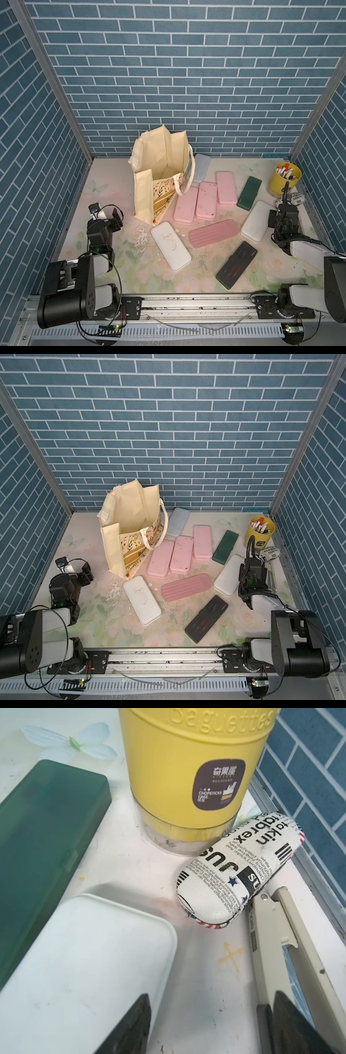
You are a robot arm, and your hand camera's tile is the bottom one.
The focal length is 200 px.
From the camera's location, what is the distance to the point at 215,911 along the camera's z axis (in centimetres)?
16.3

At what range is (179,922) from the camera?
0.188 meters

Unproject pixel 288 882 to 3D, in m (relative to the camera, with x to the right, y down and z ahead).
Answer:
(0.135, 0.002, 0.216)

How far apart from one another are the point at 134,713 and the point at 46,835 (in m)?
0.127

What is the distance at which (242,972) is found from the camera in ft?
0.547

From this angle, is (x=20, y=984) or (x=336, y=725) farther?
(x=336, y=725)

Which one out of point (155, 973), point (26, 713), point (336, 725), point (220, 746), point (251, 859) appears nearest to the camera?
point (220, 746)

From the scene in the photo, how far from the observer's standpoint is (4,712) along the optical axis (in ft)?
1.060

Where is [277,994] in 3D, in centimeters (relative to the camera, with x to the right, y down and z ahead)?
(4.7, 4.8, 8.3)

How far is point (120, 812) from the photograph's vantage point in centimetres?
24.8

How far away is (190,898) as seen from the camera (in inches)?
6.73

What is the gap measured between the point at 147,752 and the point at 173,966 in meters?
0.148

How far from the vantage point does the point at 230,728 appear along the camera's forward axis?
0.359 ft

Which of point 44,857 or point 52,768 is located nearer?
point 44,857

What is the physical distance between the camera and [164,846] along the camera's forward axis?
8.50 inches

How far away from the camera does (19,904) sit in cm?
16.8

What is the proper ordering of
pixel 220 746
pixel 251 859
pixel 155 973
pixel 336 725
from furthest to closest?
pixel 336 725, pixel 251 859, pixel 155 973, pixel 220 746

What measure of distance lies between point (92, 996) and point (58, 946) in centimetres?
3.9

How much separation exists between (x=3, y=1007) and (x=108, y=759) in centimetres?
27.5

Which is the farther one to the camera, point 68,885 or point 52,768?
point 52,768

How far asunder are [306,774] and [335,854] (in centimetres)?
11.8

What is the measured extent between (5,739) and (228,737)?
1.022 feet

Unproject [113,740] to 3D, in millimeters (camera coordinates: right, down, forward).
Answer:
(-83, -191, 316)
